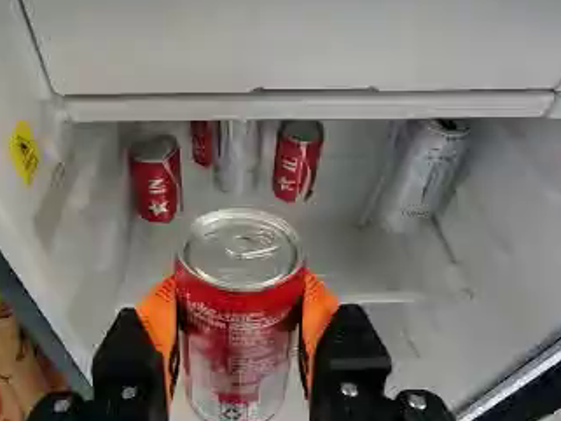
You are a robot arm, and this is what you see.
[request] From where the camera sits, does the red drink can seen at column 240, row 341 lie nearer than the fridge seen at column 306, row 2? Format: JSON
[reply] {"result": true}
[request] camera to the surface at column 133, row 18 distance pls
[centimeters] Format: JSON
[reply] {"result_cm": 22.0}
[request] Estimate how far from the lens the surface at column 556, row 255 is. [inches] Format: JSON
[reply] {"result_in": 14.8}
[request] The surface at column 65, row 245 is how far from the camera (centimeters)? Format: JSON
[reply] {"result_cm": 29.5}
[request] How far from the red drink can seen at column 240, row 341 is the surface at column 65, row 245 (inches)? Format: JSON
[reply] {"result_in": 7.6}
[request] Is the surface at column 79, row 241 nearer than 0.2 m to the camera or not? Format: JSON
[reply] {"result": false}
